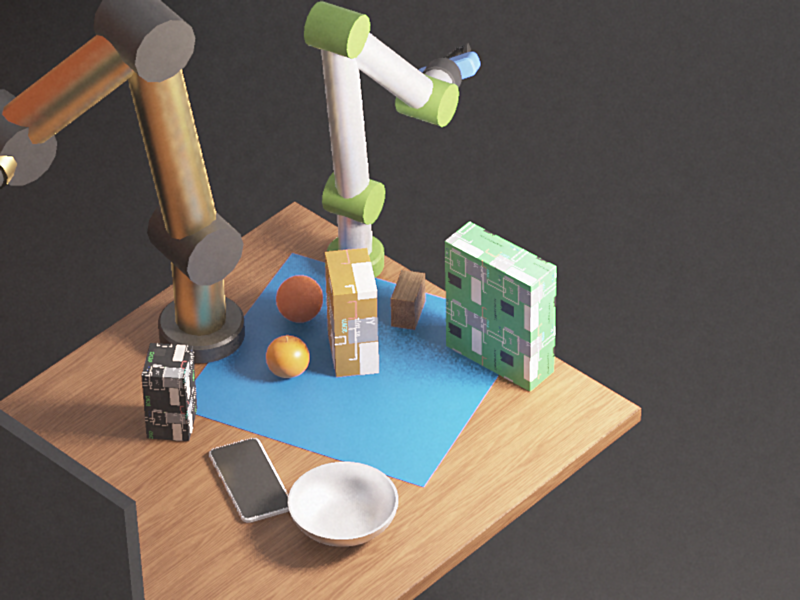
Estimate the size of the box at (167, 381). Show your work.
Physical size: about 14.3 cm
Opposite edges: (165, 344), (172, 439)
Apparent size = sqrt((172 - 165)^2 + (439 - 344)^2) = 95 px
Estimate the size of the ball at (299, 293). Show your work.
Physical size: about 7.1 cm
Opposite edges: (299, 275), (299, 322)
Apparent size = 322 - 275 = 47 px
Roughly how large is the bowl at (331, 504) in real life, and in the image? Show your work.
Physical size: about 15.6 cm
Opposite edges: (288, 504), (397, 504)
Apparent size = 397 - 288 = 109 px
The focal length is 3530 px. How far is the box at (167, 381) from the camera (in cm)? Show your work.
Depth = focal length * physical size / apparent size = 3530 * 14.3 / 95 = 531.4 cm
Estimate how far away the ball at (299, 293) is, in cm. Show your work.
Depth = focal length * physical size / apparent size = 3530 * 7.1 / 47 = 533.3 cm
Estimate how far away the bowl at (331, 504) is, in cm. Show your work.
Depth = focal length * physical size / apparent size = 3530 * 15.6 / 109 = 505.2 cm
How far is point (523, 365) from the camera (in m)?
5.237
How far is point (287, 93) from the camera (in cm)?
683.0
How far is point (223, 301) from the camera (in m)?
5.306
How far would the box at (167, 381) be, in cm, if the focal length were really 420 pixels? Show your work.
Depth = focal length * physical size / apparent size = 420 * 14.3 / 95 = 63.2 cm
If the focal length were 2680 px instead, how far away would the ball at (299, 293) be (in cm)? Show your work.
Depth = focal length * physical size / apparent size = 2680 * 7.1 / 47 = 404.9 cm
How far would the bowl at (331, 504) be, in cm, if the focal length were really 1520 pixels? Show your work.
Depth = focal length * physical size / apparent size = 1520 * 15.6 / 109 = 217.5 cm
